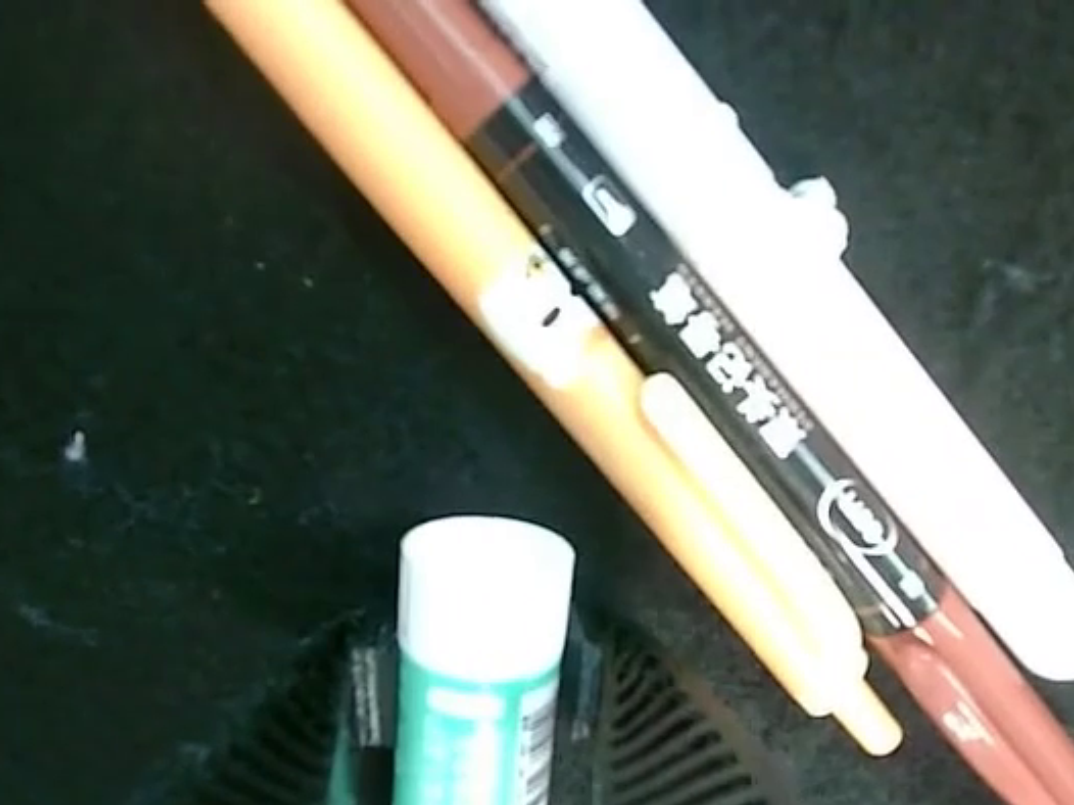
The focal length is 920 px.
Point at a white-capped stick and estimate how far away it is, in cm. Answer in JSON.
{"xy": [472, 795], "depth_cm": 11.4}
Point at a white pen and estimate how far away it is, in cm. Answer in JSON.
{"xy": [862, 389], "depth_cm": 10.5}
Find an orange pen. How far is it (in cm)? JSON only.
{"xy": [382, 195], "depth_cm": 10.0}
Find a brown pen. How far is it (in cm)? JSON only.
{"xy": [721, 366], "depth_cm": 10.5}
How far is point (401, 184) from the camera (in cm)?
9.9
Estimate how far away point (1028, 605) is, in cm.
11.3
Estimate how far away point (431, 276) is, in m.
0.116
